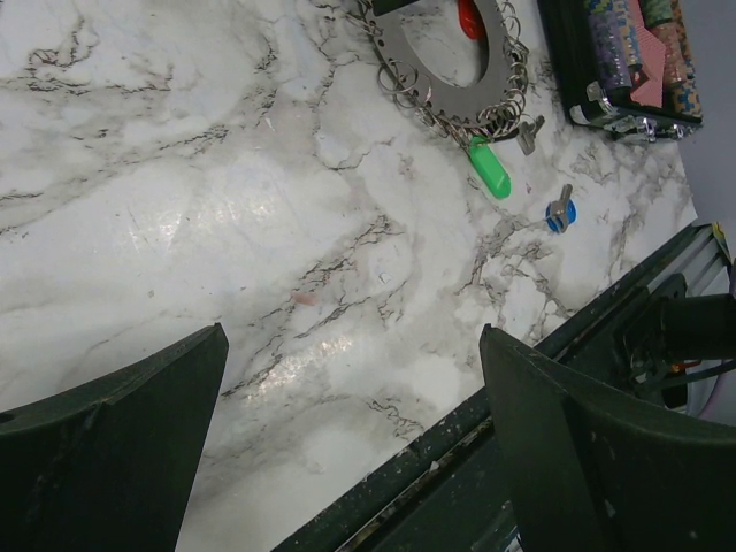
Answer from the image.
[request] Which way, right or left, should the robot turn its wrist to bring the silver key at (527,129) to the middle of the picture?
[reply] right
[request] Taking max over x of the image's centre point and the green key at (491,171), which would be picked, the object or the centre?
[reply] the object
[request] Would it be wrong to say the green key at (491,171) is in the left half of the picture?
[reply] yes
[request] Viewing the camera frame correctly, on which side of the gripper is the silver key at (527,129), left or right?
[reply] right
